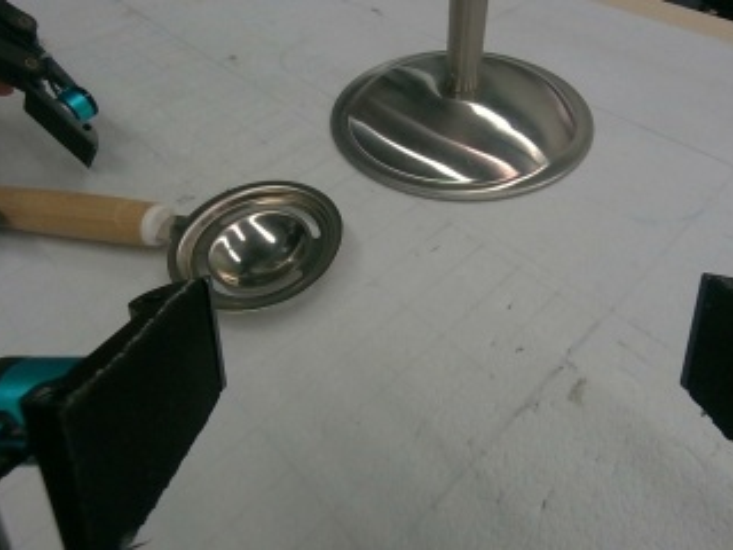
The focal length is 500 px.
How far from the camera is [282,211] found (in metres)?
0.232

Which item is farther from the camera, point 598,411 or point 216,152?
point 216,152

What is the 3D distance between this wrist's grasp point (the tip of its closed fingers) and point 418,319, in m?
0.086

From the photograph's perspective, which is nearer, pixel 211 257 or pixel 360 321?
pixel 360 321

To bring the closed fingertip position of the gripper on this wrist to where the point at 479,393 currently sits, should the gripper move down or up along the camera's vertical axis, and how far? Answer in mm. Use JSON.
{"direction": "down", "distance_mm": 35}

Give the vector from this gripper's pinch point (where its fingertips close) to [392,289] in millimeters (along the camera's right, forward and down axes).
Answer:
(-5, 96, 0)

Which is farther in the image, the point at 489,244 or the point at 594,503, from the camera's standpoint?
the point at 489,244

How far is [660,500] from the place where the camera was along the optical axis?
0.146 metres

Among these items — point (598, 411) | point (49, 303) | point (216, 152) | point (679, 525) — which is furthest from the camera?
point (216, 152)

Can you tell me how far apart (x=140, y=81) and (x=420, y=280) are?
0.249m

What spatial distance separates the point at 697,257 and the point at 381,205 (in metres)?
0.142

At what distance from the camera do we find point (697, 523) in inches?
5.54

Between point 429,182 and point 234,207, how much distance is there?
9.3cm

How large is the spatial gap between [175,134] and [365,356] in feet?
0.617

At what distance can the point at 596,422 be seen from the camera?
163 millimetres

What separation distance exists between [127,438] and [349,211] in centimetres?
18.0

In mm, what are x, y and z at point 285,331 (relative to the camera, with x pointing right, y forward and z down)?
(-32, 198, 22)

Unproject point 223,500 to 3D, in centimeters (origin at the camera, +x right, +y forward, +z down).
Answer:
(-4.5, 15.9, 7.1)

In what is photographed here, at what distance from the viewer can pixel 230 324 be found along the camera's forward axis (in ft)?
0.665

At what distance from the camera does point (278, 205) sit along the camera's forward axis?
234 millimetres

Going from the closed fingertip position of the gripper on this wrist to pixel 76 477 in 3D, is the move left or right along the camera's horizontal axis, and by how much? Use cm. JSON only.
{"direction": "left", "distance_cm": 5.0}

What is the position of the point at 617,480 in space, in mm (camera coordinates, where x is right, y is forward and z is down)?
(79, 151, 64)

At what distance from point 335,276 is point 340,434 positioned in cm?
7.0

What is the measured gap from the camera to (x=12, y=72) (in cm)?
24.3

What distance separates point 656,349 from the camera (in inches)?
7.02

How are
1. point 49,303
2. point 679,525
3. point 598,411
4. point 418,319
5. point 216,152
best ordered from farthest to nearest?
point 216,152 > point 49,303 > point 418,319 > point 598,411 > point 679,525

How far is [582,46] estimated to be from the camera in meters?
0.328
